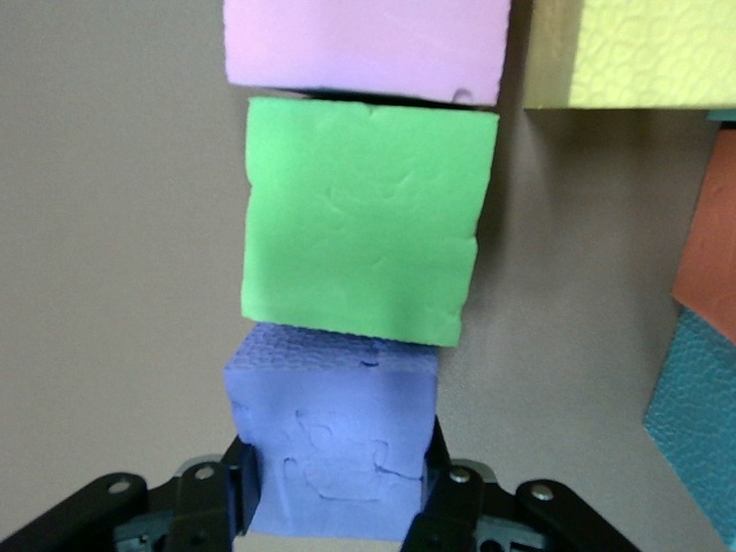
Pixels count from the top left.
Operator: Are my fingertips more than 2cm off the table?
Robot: yep
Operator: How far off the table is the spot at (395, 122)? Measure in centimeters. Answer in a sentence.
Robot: Measured up from the table, the spot at (395, 122) is at 5.5cm.
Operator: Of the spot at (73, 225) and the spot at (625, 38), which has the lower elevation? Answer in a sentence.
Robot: The one that's lower is the spot at (73, 225).
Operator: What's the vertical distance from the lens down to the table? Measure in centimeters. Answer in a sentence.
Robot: The camera is 16.6cm above the table.
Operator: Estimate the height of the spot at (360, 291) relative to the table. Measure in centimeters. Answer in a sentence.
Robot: Measured up from the table, the spot at (360, 291) is at 5.7cm.
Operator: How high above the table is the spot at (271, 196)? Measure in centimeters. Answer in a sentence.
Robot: Relative to the table, the height of the spot at (271, 196) is 5.7cm.
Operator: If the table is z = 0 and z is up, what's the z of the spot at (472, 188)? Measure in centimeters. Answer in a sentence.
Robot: The spot at (472, 188) is 5.6cm above the table.
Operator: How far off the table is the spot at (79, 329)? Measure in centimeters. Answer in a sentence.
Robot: Relative to the table, the height of the spot at (79, 329) is 0.0cm.
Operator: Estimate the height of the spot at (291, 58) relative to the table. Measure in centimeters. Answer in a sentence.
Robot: The spot at (291, 58) is 5.9cm above the table.
